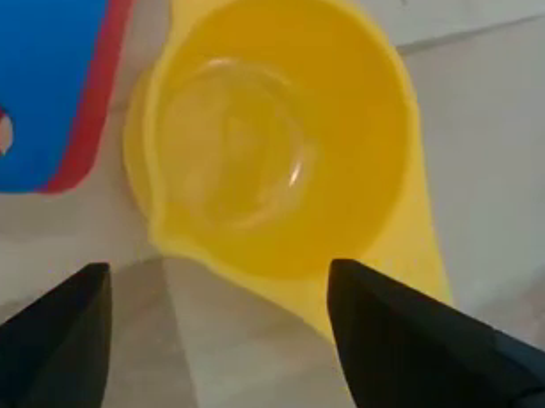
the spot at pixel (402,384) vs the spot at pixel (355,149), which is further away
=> The spot at pixel (355,149) is further away.
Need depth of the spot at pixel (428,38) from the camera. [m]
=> It's 0.206 metres away.
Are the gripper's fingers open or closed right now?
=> Open
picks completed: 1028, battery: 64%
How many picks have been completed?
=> 1028 picks have been completed.
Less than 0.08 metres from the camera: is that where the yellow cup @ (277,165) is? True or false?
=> False
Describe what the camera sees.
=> A yellow plastic cup-like container lies on a pale surface with visible seams, with its open mouth facing the camera. A flat blue object with a red edge is partly in view at the upper left. Two dark gripper fingers reach in from the bottom of the picture.
